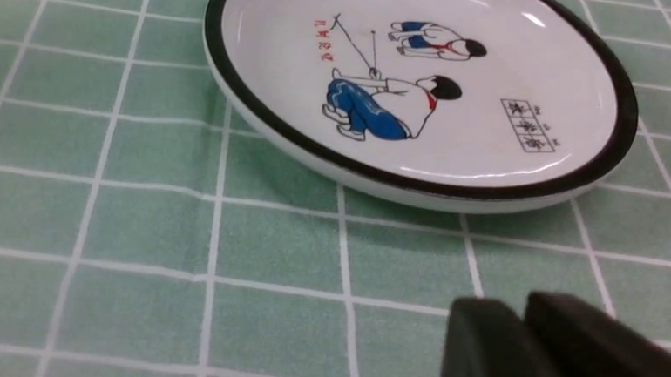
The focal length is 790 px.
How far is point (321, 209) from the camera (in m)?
0.31
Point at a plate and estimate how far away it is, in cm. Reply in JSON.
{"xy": [410, 70], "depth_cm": 37.8}
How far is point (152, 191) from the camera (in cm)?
30.8
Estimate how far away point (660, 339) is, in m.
0.29
